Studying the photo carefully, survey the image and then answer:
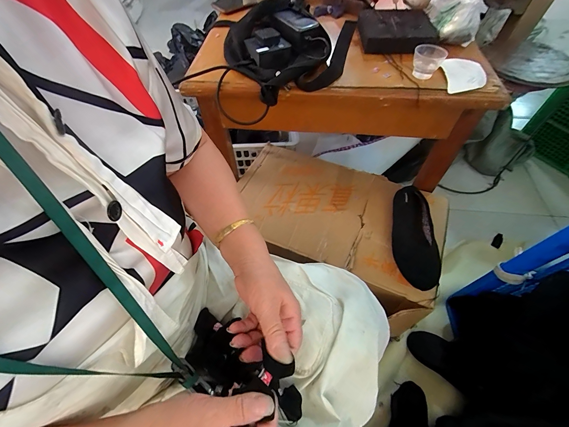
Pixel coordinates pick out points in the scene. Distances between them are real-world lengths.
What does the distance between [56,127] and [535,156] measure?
1.579m

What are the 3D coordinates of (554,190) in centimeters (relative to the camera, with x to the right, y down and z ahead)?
(110.8, -9.4, 110.5)

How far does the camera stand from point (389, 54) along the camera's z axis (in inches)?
21.84

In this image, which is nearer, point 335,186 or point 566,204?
point 335,186

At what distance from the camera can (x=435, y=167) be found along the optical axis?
2.219ft

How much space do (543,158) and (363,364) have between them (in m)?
1.345

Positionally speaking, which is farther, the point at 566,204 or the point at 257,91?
the point at 566,204

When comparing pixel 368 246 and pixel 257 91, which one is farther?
pixel 368 246

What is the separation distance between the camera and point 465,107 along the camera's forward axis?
50.1cm

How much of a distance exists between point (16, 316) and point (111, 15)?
20.8 cm

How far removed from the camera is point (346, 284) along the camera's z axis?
17.97 inches

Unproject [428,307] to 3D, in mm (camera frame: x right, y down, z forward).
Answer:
(306, 199, 572)

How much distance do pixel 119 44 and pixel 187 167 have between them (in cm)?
16.8

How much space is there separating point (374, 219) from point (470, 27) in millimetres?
436

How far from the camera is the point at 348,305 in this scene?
0.407 metres

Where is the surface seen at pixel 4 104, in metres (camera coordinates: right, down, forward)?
(-0.145, -0.056, 0.140)

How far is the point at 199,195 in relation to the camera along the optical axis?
1.127 ft

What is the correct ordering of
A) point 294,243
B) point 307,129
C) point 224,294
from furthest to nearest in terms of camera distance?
point 294,243
point 307,129
point 224,294

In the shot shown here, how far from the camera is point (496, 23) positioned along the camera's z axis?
1.362m

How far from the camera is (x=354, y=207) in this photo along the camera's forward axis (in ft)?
2.231

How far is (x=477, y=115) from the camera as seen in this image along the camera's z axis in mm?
533

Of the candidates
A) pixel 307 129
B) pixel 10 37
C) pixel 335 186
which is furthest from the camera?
pixel 335 186

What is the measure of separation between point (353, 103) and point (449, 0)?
1.017 feet
